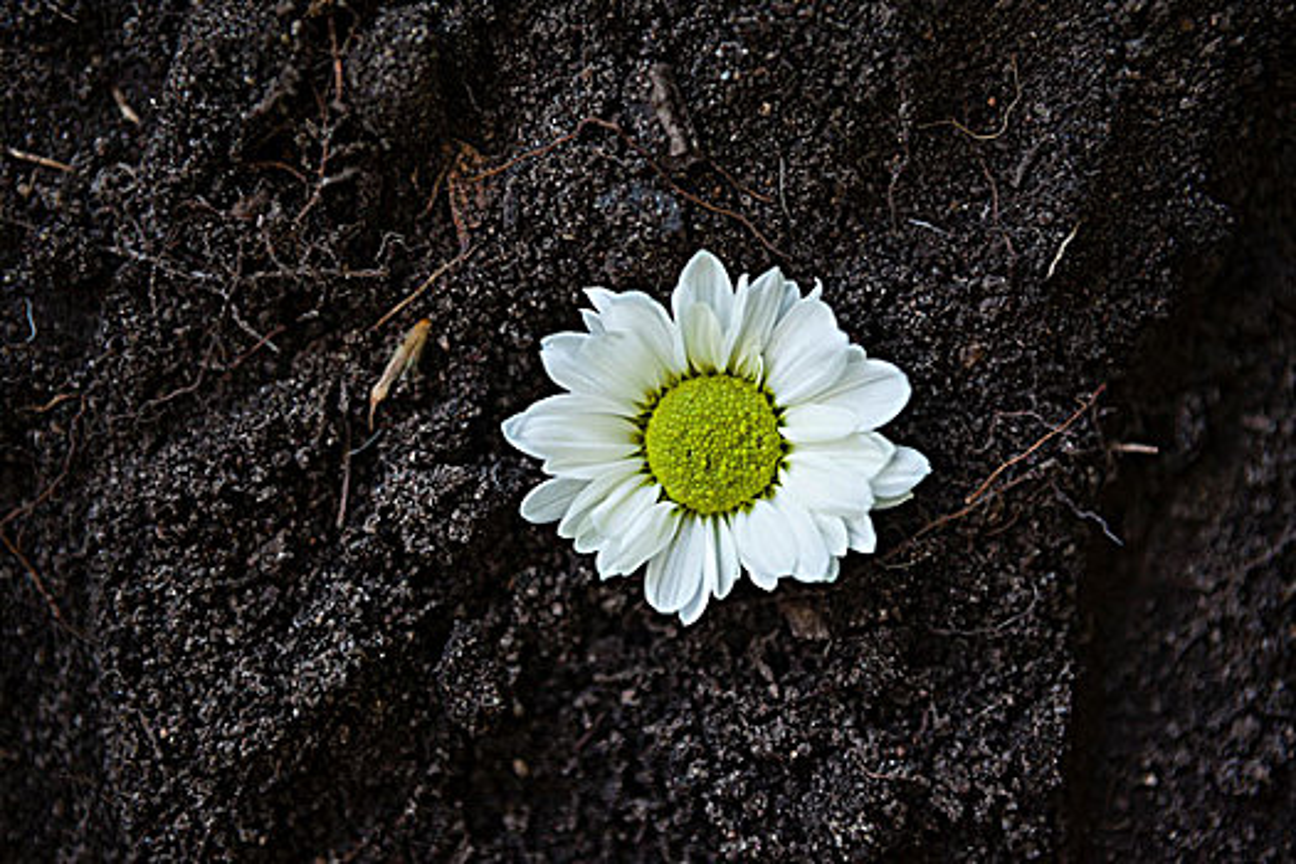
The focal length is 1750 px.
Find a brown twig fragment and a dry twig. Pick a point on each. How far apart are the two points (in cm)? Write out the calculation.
Brown twig fragment: pixel (1035, 445), depth ≈ 21.7 cm
Dry twig: pixel (423, 287), depth ≈ 22.0 cm
Difference in the image plane ≈ 7.9 cm
Depth difference = 22.0 - 21.7 = 0.3 cm
Distance = sqrt(difference in the image plane^2 + depth difference^2) = sqrt(7.9^2 + 0.3^2) = 7.9 cm
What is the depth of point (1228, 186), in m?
0.222
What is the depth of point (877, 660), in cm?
21.7
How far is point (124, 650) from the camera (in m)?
0.223
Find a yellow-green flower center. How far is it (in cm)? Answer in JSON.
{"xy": [714, 443], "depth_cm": 20.5}
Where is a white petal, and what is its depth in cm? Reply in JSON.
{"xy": [569, 435], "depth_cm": 20.6}
